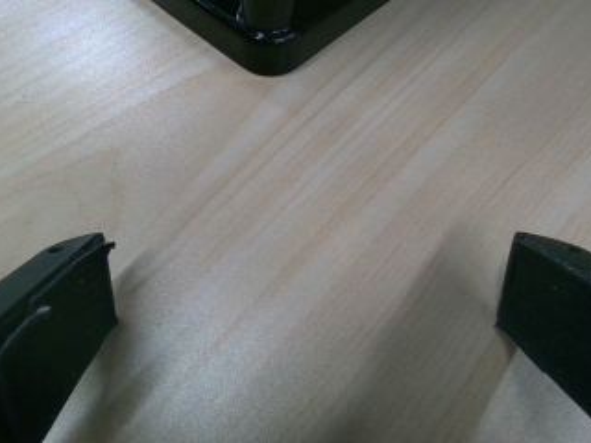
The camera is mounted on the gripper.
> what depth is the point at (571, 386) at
I'd say 0.075 m.
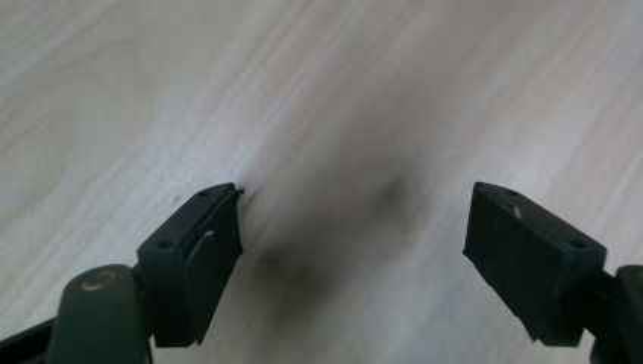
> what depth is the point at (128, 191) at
I'd say 0.103 m.
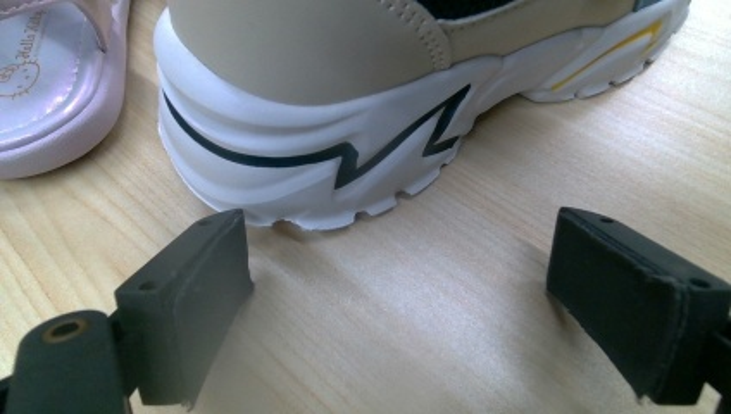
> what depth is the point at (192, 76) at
I'd say 0.082 m.
